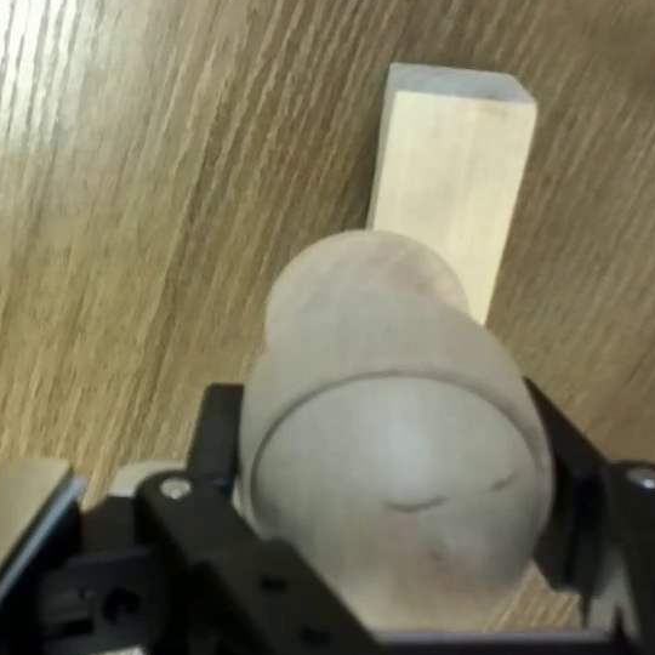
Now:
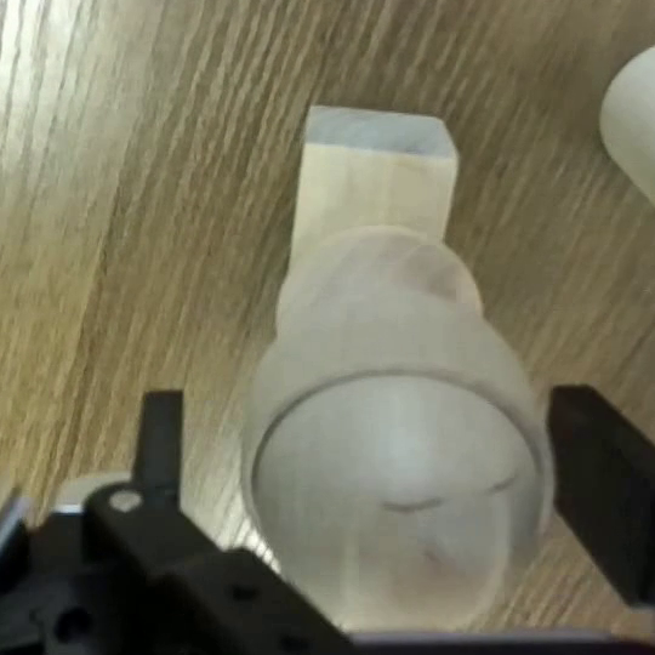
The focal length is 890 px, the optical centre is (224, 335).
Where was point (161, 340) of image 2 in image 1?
[242, 289]
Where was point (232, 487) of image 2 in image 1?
hidden
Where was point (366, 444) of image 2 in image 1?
moved
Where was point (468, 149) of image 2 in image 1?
[542, 101]
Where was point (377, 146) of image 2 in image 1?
[464, 93]
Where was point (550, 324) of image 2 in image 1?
[611, 270]
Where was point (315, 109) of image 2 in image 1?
[396, 66]
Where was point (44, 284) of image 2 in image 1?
[132, 235]
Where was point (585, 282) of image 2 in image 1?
[646, 228]
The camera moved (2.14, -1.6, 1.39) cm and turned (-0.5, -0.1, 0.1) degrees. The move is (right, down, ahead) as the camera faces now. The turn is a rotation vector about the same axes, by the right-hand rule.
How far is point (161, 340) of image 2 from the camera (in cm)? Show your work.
In image 1: (242, 289)
Lens distortion: small
With the camera's turn undone = (242, 289) rotated by (0.5, 0.1, -0.1) degrees = (243, 281)
Shift in x = 243 - 161 = 82 px
Pixels from centre = 243 - 224 = 19 px
Depth = (focal length * move right - pixels from centre * move ahead) / shift = (890 * 2.14 - 19 * 1.39) / 82 = (1904.6 - 26.41) / 82 = 1878.19 / 82 = 22.9 cm
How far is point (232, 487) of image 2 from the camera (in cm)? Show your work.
In image 1: hidden, so can't triangulate
Depth ≈ 24.8 cm
